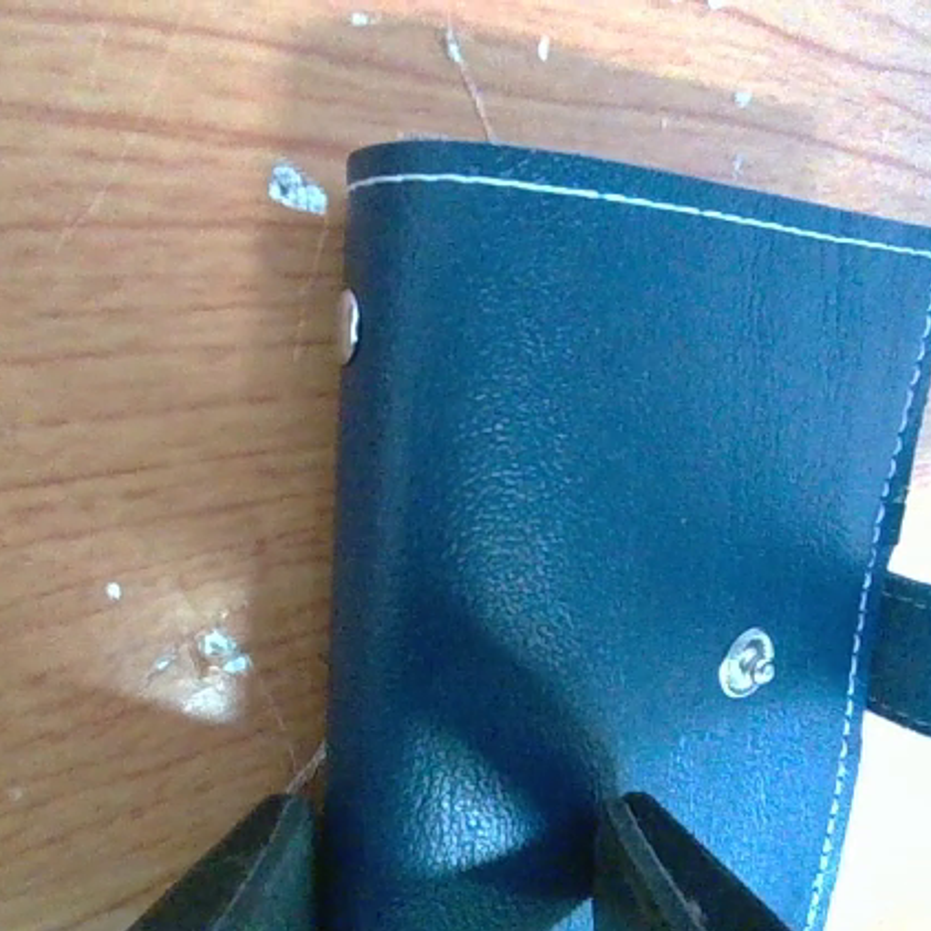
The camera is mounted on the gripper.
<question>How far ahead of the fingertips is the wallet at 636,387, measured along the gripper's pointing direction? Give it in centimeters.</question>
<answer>roughly 1.1 centimeters</answer>
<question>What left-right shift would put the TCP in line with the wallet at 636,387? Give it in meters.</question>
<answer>0.018 meters right</answer>
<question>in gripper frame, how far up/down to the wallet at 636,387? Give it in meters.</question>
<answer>0.049 meters up</answer>
